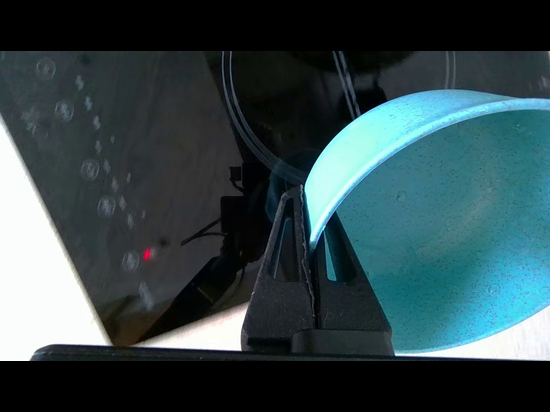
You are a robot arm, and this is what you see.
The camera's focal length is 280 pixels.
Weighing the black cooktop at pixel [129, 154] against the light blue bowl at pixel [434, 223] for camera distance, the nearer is the light blue bowl.
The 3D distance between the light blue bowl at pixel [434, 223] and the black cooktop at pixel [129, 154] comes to 9.0 inches.
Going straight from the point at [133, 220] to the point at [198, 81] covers 4.9 inches.
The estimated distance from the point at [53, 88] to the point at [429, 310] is 12.0 inches.
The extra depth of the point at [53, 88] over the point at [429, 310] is 1.7 inches.
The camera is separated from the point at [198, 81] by 8.9 inches.
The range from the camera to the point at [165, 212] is 9.0 inches.
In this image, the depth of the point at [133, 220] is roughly 8.9 inches.
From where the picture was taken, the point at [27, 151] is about 8.3 inches away.
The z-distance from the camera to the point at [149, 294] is 9.2 inches.
